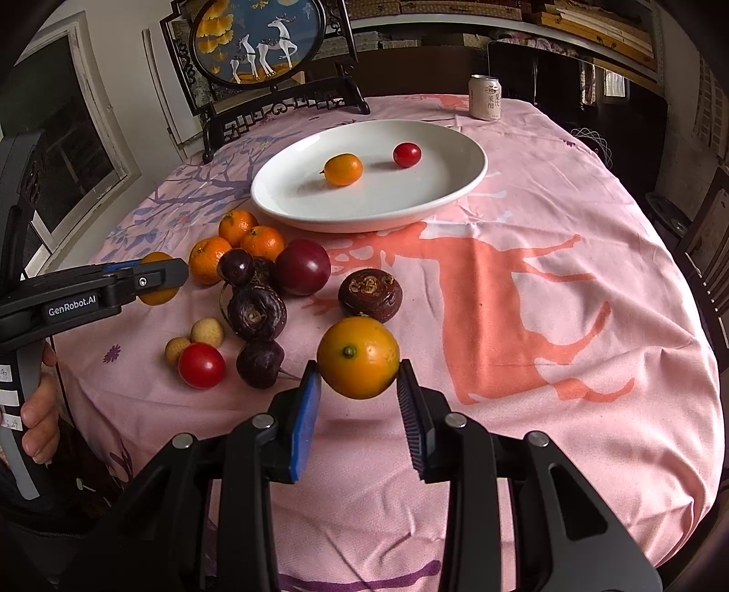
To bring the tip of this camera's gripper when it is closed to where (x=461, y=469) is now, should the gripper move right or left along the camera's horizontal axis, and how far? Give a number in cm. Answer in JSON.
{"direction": "right", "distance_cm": 2.4}

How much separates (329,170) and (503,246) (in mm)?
178

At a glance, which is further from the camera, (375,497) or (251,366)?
(251,366)

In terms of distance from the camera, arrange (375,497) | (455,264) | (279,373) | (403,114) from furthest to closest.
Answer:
(403,114)
(455,264)
(279,373)
(375,497)

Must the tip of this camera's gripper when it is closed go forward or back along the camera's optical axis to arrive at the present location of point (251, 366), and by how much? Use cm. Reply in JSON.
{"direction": "forward", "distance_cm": 2.0}

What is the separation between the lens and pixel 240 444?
0.07 m

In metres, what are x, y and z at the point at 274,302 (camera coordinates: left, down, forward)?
(0.056, 0.003, 0.175)

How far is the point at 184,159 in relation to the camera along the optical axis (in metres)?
1.23

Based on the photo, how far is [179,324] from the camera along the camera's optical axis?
20.5 centimetres

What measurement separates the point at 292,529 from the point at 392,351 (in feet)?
0.33

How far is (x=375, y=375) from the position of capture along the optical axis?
0.11 meters

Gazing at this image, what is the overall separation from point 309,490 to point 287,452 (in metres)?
0.07

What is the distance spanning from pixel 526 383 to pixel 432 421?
0.299 feet

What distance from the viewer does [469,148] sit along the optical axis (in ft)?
0.87

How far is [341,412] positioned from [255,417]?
0.244ft

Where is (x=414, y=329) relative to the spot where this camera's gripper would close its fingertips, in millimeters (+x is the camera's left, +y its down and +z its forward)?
(-33, -17, 43)

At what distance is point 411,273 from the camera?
0.659 feet

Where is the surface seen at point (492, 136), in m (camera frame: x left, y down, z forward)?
(-0.200, -0.244, 0.341)

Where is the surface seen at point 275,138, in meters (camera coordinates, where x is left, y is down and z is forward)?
(0.169, -0.315, 0.472)

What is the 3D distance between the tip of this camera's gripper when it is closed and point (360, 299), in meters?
0.05

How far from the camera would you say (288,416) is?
0.08m

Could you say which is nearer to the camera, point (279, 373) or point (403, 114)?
point (279, 373)

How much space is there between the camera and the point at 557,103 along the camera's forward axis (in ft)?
5.31

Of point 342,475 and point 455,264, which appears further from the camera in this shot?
point 455,264

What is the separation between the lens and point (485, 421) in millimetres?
116

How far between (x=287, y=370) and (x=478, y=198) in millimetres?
228

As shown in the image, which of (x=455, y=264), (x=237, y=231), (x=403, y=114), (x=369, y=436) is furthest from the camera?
(x=403, y=114)
